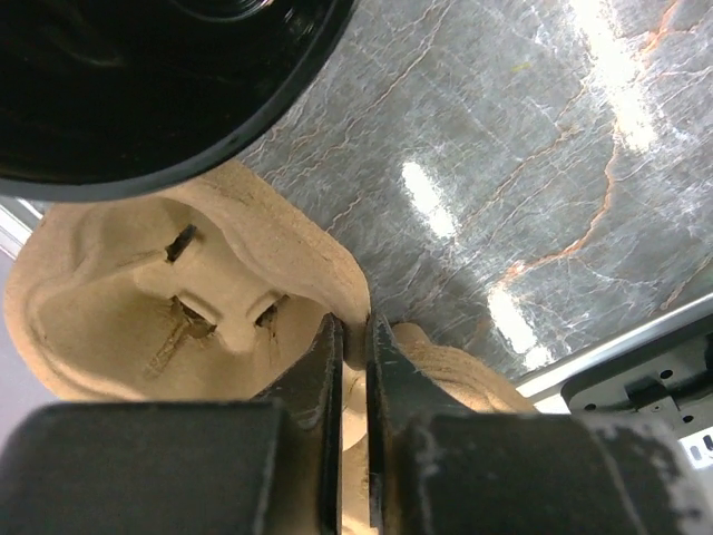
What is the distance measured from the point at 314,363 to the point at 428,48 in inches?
4.63

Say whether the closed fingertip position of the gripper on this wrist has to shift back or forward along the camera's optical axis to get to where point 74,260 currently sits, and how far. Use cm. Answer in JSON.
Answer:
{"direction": "back", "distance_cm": 1.9}

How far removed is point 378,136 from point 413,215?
0.120ft

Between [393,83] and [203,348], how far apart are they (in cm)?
12.3

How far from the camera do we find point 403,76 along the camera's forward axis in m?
0.16

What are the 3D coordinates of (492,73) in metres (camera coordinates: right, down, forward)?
(0.047, -0.071, 0.157)

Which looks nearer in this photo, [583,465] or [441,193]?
[583,465]

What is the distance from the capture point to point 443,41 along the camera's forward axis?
15.2 centimetres

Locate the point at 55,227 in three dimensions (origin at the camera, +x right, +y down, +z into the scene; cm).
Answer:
(-8.9, -1.2, 12.4)

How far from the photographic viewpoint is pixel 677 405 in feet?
0.76

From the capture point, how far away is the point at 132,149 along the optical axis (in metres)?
0.07

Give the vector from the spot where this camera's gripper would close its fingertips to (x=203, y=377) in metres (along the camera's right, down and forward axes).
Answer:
(-0.058, 0.022, 0.014)

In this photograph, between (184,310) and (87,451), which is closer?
(87,451)

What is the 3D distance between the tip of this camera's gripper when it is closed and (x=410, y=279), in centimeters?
5.8

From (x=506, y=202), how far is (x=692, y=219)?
8.3 centimetres

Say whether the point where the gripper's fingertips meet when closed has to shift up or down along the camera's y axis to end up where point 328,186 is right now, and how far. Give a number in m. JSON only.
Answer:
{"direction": "up", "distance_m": 0.052}

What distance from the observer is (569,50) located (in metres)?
0.15

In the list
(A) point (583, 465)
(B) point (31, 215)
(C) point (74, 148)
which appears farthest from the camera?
(B) point (31, 215)

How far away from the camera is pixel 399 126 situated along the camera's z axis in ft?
0.54

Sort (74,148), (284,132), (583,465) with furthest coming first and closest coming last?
1. (284,132)
2. (74,148)
3. (583,465)

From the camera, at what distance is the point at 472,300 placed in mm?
206

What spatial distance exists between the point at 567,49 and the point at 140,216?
0.16 m

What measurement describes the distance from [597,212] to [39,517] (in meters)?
0.20

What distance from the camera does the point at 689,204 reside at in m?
0.18

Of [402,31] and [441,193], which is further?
[441,193]

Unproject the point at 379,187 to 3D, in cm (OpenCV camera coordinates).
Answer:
(0.7, -3.3, 17.8)

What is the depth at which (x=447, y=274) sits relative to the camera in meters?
0.20
